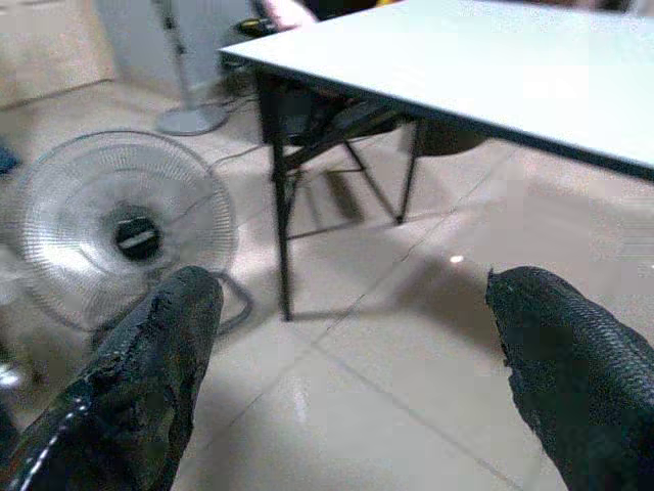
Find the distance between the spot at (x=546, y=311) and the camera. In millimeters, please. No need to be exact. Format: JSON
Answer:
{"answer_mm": 79}
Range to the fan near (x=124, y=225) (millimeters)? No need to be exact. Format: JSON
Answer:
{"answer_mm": 801}
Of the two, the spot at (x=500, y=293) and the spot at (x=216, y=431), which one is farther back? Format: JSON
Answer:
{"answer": "spot at (x=216, y=431)"}
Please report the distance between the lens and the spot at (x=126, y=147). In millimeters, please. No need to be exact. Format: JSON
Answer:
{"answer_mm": 826}
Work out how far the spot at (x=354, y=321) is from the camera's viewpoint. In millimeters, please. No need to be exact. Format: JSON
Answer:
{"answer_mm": 1031}
